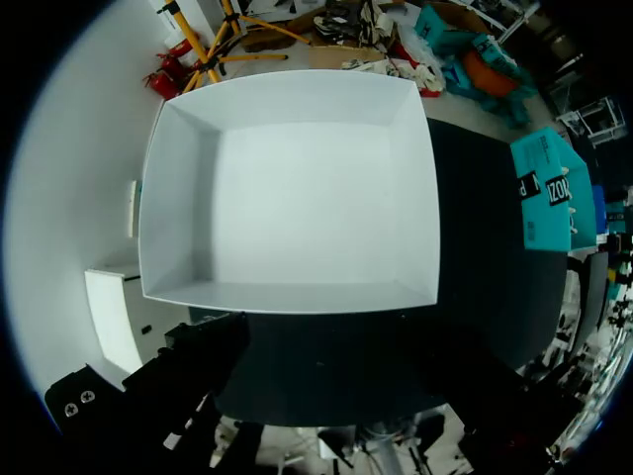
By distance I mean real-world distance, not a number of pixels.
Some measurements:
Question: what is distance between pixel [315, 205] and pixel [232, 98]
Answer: Close to 8.9 inches.

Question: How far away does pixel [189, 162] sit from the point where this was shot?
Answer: I'd say 12.0 inches.

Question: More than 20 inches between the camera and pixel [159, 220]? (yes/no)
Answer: No

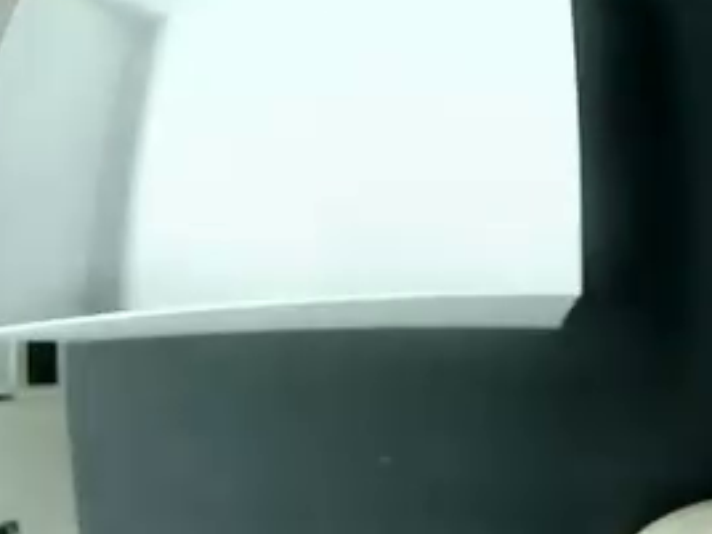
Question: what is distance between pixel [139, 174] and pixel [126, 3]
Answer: Close to 6.6 inches.

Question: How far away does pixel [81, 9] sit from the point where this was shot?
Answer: I'd say 16.4 inches.

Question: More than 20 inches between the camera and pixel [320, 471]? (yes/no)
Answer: No

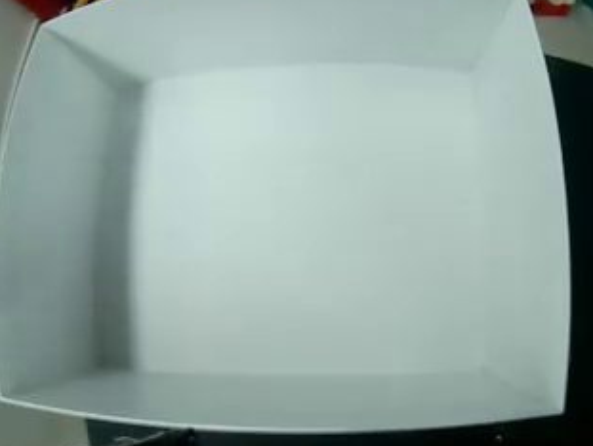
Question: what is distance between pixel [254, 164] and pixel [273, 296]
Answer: Close to 4.7 inches.

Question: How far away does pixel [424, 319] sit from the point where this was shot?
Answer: I'd say 12.8 inches.

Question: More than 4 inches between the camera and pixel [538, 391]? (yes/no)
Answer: Yes

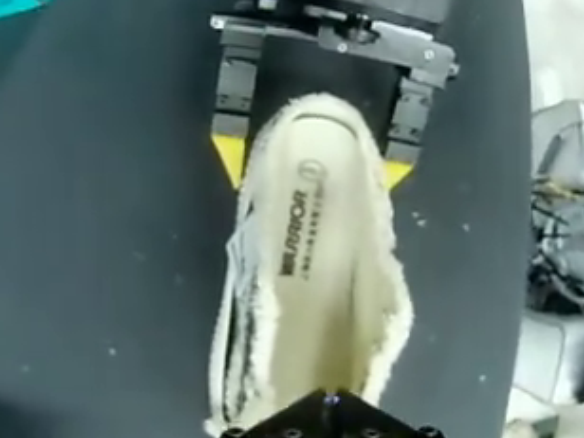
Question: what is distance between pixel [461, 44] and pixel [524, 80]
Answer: Close to 2.8 inches.

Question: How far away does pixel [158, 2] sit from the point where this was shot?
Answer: I'd say 9.9 inches.

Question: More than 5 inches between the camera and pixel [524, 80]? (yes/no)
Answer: Yes

